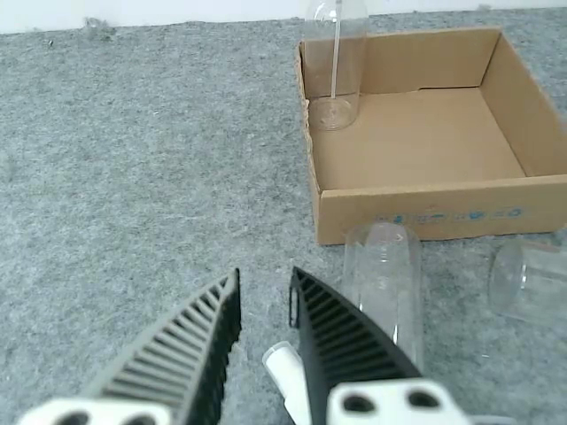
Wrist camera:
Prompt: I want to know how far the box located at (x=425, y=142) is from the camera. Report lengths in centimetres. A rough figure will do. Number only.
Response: 31

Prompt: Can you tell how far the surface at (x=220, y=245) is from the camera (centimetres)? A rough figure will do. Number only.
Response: 26

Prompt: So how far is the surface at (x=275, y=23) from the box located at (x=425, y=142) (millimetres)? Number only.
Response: 219

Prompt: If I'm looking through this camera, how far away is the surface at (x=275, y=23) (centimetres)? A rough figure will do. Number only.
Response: 42

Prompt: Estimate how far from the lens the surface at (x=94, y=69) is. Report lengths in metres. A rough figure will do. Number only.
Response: 0.38

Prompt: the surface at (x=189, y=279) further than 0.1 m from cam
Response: Yep.

